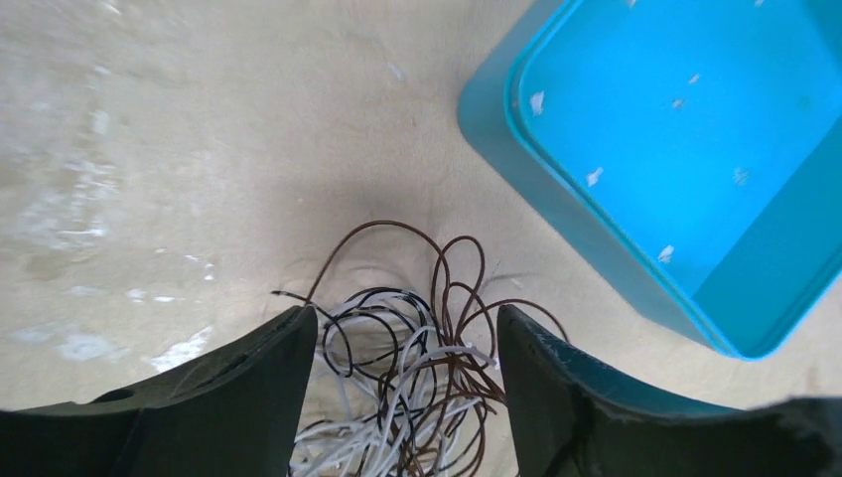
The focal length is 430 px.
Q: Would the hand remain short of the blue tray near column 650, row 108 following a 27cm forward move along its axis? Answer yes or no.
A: no
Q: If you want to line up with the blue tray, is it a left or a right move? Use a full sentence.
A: To bring the tool in line with the blue tray, nudge it right.
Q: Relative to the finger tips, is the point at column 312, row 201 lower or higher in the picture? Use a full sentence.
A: In the picture, the point at column 312, row 201 appears higher than the finger tips.
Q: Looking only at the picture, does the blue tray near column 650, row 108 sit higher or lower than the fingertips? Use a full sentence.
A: In the picture, the blue tray near column 650, row 108 appears higher than the fingertips.
